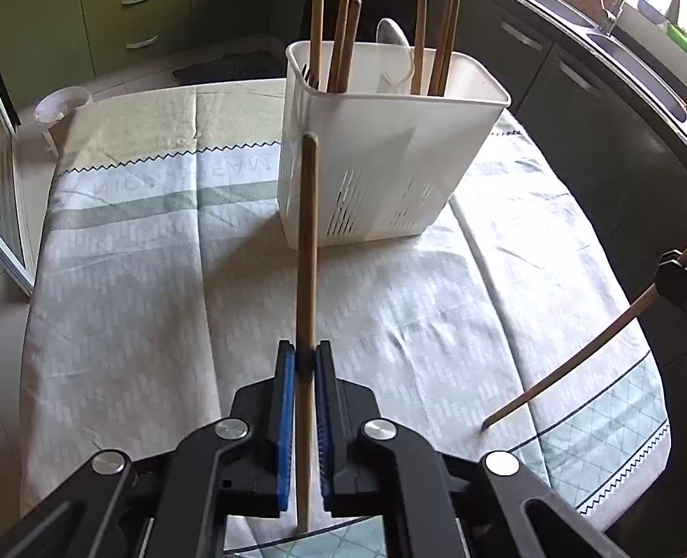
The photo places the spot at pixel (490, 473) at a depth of 66mm.
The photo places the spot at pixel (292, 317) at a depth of 292mm.
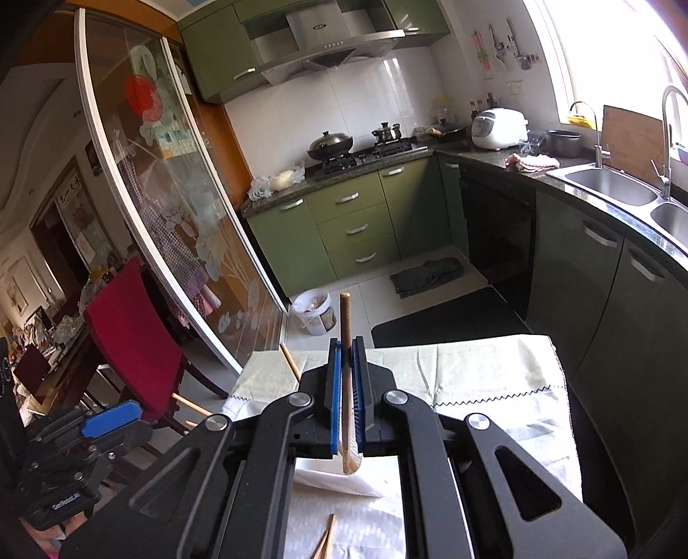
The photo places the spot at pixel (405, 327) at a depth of 1438mm.
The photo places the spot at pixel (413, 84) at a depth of 1611mm.
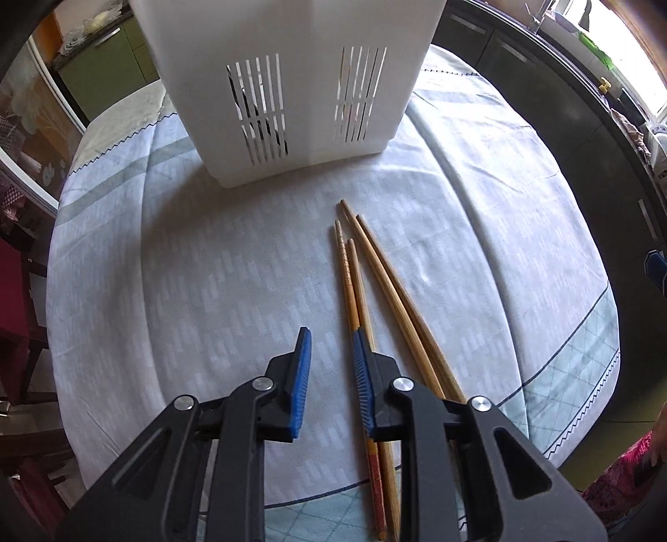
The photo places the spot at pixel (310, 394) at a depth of 133mm.
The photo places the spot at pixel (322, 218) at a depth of 163mm.
